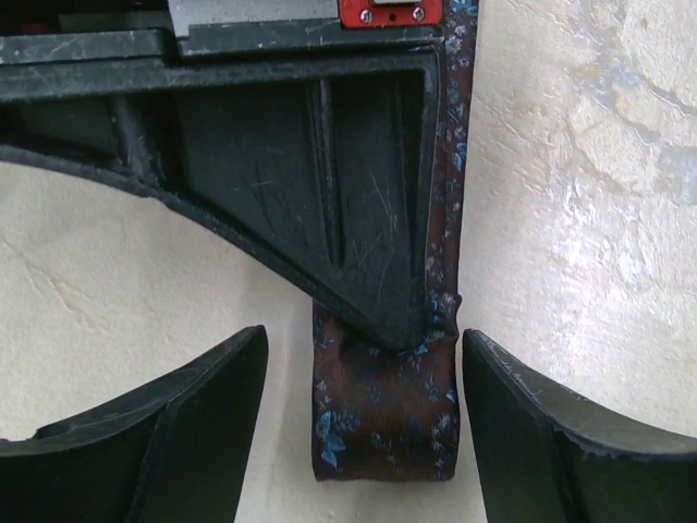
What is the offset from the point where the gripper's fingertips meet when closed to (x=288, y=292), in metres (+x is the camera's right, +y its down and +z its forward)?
(-0.027, -0.013, 0.028)

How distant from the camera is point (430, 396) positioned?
5.47 inches

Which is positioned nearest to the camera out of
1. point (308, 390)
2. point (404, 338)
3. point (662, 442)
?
point (662, 442)

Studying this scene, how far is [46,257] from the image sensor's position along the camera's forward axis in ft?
0.614

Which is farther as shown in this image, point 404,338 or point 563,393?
point 404,338

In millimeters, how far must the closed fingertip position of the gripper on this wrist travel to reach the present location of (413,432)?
31

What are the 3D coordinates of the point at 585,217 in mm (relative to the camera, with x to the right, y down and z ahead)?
(91, -17, 173)

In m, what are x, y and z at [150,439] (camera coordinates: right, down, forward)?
(-0.031, 0.028, 0.077)

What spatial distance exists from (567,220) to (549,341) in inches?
1.84

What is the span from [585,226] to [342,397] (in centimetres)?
11.1

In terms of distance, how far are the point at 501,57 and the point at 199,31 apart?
0.144 m

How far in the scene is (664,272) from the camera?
0.167 metres

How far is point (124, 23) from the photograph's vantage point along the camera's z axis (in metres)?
0.090

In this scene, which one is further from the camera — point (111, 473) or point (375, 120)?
point (375, 120)

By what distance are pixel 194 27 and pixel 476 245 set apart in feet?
0.403

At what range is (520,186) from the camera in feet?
0.583

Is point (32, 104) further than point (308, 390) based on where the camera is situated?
No

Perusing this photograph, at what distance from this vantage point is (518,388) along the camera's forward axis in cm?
9.2

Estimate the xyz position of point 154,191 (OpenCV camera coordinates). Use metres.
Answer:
(-0.040, -0.015, 0.101)

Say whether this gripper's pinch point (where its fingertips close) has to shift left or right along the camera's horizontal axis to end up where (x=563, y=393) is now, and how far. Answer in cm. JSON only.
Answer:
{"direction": "right", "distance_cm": 3.8}

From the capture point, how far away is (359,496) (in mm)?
162

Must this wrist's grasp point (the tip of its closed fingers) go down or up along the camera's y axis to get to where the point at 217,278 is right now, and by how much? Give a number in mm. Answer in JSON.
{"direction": "up", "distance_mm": 19}

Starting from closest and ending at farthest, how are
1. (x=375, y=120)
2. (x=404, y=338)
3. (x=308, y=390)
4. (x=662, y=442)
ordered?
(x=662, y=442) < (x=375, y=120) < (x=404, y=338) < (x=308, y=390)

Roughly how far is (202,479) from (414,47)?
9.6 centimetres

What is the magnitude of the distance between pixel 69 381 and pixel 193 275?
5.8 cm

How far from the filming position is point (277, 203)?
11.2 cm

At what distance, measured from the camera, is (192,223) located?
186 mm
